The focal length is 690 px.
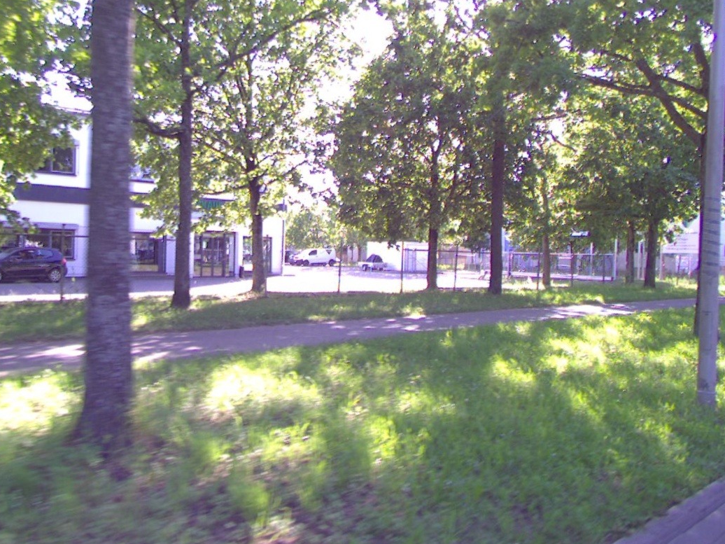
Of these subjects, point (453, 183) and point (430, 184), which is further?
point (453, 183)

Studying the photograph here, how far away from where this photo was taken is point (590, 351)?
10.8 m

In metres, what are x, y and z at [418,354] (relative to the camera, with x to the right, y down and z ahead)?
(0.68, 1.01, 9.07)

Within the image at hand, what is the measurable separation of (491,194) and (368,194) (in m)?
4.14

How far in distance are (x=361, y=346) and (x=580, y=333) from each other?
15.7ft

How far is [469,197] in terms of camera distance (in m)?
24.3

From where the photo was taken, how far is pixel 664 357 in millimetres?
10048

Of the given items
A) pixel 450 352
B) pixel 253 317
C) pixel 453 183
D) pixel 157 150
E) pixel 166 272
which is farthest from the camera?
pixel 166 272

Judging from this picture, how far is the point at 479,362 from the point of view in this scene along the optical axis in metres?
8.70

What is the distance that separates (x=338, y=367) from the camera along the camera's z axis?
8.00 metres

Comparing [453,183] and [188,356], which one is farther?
[453,183]

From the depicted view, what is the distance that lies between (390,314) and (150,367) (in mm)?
8353

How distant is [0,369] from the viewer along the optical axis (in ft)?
21.5

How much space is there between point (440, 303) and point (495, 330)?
6089 millimetres

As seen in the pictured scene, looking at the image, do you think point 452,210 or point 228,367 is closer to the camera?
point 228,367

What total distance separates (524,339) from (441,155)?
1497cm

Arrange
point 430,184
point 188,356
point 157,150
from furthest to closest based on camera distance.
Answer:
point 430,184 → point 157,150 → point 188,356

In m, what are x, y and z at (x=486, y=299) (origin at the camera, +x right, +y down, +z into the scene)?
(3.31, 0.71, 19.83)

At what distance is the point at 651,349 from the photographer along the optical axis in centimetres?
1096

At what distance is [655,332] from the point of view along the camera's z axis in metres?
12.8

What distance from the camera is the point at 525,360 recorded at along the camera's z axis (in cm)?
910

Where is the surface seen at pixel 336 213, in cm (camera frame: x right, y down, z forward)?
(-109, -220, 2750)

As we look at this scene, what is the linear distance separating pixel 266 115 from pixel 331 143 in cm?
379
